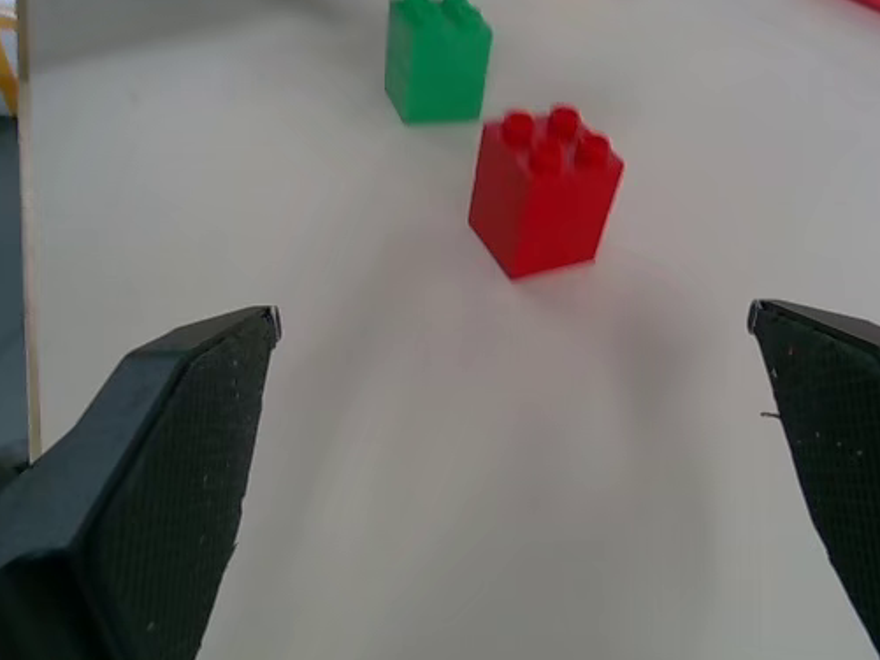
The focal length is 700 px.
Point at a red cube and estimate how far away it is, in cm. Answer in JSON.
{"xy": [545, 181], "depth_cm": 18.6}
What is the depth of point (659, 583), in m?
0.142
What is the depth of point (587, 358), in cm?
18.9
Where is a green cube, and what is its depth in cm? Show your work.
Position in the image: (440, 41)
Opposite edges: (438, 0), (438, 121)
Span in pixels = 121 - 0 = 121 px
Actual span ≈ 4.4 cm
Distance from the camera = focal length · actual span / span in pixels = 700 · 4.4 / 121 = 25.5 cm
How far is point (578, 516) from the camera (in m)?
0.152
